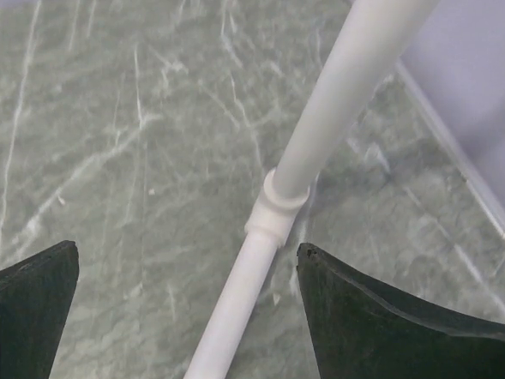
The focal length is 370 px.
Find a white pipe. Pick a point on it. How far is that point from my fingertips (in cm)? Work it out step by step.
Where the fingertips would meet: at (186, 251), depth ≈ 14.9 cm
White pipe: at (384, 21), depth ≈ 13.0 cm
Forward = object depth − fingertip depth = 13.0 − 14.9 = -1.9 cm
Right of the fingertips ≈ 7.1 cm
Down from the fingertips ≈ -8.3 cm
Straight-line distance = √(forward² + right² + down²) = √((-1.9)² + 7.1² + (-8.3)²) = 11.1 cm
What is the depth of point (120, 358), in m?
0.268
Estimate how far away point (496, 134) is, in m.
0.341
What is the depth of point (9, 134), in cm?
34.4
